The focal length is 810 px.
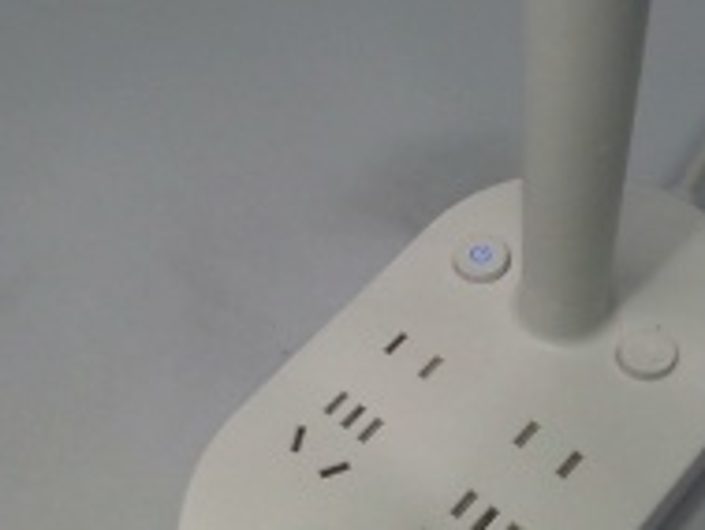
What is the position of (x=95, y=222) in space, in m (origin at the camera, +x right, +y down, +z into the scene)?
(-0.105, -0.017, 0.324)

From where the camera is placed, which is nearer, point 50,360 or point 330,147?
point 50,360

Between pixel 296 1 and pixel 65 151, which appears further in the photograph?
pixel 296 1

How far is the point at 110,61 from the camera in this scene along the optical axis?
1.278 feet

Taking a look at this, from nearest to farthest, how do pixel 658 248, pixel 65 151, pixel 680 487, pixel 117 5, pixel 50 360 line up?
pixel 680 487, pixel 658 248, pixel 50 360, pixel 65 151, pixel 117 5

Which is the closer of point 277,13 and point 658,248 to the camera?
point 658,248

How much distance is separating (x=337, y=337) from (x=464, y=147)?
0.111 m

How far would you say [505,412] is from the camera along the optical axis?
20.9 cm

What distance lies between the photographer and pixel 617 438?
0.658 feet

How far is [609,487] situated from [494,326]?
0.053 meters

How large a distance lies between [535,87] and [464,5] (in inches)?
8.49

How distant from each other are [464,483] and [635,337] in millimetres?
59

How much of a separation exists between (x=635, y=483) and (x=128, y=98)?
0.275 m

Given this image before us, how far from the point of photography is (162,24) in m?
0.399

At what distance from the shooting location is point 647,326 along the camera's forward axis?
0.715 ft

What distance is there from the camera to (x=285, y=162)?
0.324 meters

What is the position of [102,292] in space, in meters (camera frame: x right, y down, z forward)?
(-0.095, 0.011, 0.300)

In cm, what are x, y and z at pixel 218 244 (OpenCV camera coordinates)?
(-5.1, -0.7, 30.4)

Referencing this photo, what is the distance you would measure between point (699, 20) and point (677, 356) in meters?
0.171

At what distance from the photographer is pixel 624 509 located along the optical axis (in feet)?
0.624

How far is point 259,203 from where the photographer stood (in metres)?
0.313

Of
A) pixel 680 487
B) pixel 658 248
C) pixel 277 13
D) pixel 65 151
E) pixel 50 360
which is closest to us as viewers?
pixel 680 487

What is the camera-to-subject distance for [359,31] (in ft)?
1.196
